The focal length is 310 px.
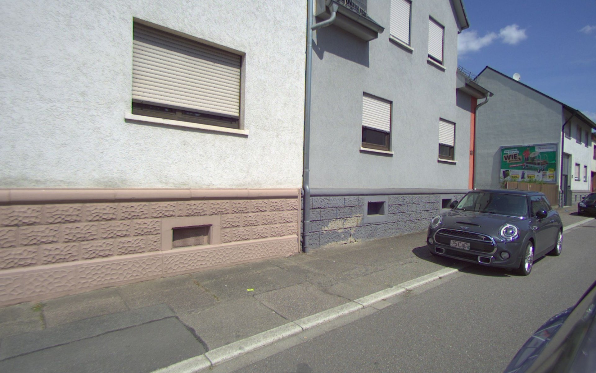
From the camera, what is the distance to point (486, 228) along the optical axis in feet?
17.6

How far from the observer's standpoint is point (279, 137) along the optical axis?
5839mm

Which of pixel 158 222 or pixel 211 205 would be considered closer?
pixel 158 222

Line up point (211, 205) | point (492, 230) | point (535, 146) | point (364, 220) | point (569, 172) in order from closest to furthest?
point (211, 205) < point (492, 230) < point (364, 220) < point (535, 146) < point (569, 172)

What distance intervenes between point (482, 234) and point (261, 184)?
4.00 meters

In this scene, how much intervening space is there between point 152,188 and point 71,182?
933mm

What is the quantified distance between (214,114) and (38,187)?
2.69m

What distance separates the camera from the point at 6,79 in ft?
11.2

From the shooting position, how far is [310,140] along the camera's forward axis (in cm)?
631

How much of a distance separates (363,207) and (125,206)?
16.7 ft

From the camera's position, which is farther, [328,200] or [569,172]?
[569,172]

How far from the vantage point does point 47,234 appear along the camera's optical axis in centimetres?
363

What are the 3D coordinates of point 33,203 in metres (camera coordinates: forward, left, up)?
(3.57, 3.02, -0.23)

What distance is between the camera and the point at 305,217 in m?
6.19

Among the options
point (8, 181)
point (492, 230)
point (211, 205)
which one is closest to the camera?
point (8, 181)

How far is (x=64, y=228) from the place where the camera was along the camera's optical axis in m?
3.72

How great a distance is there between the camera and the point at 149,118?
4.33m

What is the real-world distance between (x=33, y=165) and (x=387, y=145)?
285 inches

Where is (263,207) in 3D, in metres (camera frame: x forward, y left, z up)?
(5.55, 0.55, -0.43)

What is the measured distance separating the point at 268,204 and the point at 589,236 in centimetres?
1052

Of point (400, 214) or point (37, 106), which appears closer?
point (37, 106)

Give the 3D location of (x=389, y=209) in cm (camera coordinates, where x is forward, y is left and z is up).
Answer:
(810, -250, -68)

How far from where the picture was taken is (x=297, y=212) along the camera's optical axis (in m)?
6.07
